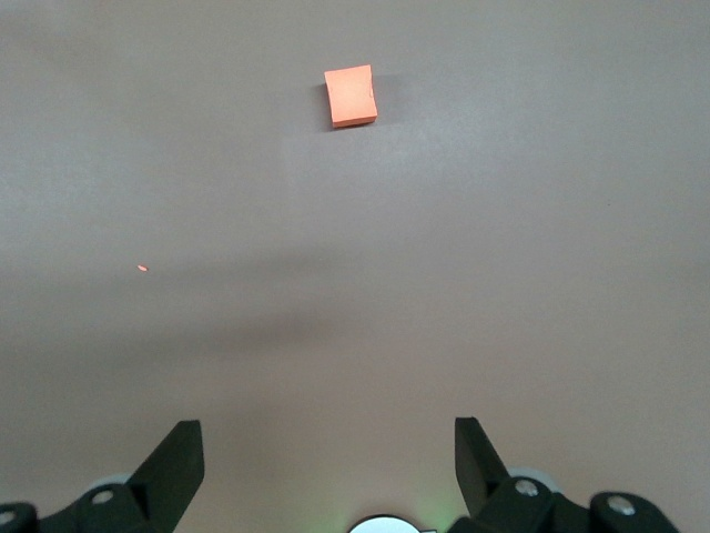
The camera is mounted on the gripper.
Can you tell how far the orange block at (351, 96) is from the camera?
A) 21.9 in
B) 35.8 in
A
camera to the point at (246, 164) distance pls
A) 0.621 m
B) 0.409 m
A
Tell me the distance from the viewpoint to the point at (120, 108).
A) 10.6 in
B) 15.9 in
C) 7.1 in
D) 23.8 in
D
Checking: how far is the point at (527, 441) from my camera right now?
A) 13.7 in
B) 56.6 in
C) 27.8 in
C
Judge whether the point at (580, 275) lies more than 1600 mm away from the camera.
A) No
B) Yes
A
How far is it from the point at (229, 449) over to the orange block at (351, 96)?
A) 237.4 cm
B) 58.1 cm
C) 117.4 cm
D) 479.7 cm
B
